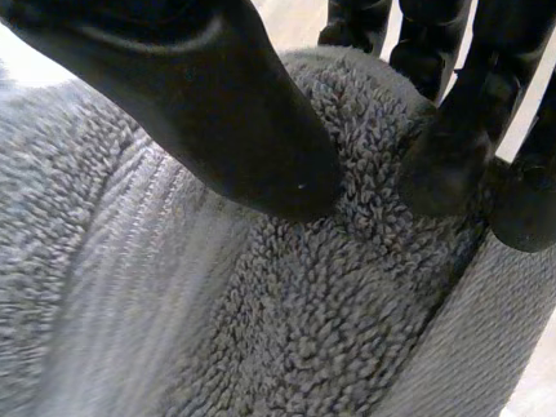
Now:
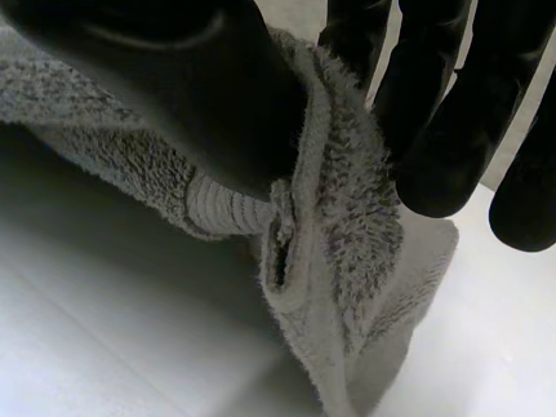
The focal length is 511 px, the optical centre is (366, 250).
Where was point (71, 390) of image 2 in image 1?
out of view
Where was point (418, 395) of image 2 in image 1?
out of view
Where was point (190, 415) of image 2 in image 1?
out of view
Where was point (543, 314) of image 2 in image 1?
out of view
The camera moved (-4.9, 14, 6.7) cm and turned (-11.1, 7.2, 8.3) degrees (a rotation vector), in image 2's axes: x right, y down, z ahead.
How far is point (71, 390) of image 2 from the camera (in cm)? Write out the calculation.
Match in image 1: out of view, so can't triangulate
Estimated depth ≈ 18.0 cm
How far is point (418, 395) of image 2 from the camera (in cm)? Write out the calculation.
Match in image 1: out of view, so can't triangulate
Estimated depth ≈ 26.4 cm
